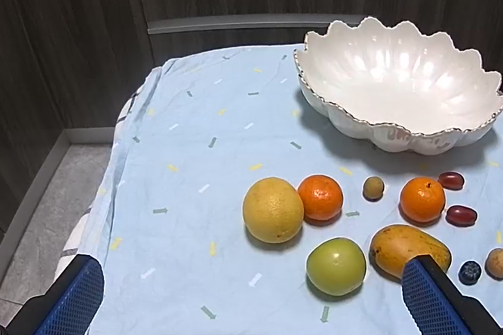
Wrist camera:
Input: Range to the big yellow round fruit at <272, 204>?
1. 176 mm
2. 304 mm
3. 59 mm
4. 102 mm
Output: 2. 304 mm
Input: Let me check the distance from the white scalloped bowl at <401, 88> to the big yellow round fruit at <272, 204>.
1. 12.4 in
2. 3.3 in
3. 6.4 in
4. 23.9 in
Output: 1. 12.4 in
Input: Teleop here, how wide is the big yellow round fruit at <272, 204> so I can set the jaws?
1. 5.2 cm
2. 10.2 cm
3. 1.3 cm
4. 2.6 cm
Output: 1. 5.2 cm
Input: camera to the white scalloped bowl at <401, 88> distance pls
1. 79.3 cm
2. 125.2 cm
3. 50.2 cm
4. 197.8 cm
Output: 3. 50.2 cm
